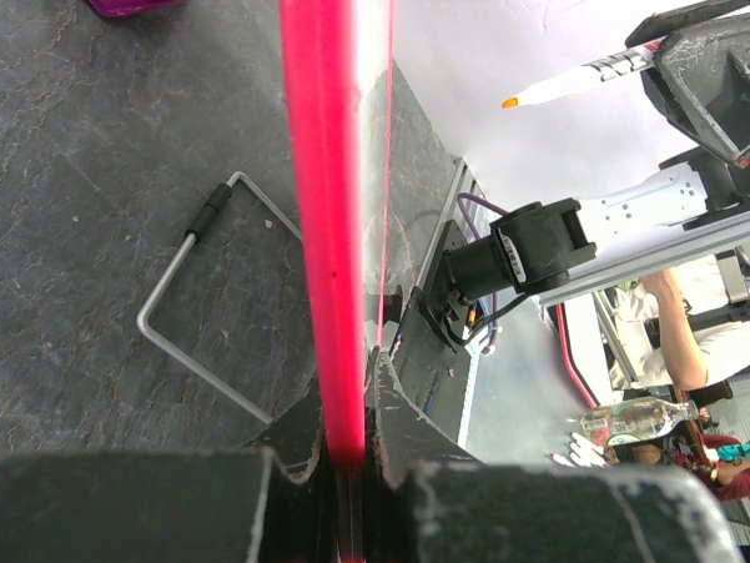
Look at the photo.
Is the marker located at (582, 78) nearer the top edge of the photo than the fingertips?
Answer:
yes
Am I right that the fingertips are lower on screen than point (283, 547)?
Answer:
no
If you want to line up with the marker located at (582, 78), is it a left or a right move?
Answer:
right
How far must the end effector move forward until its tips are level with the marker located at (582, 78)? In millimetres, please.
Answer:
about 119 millimetres
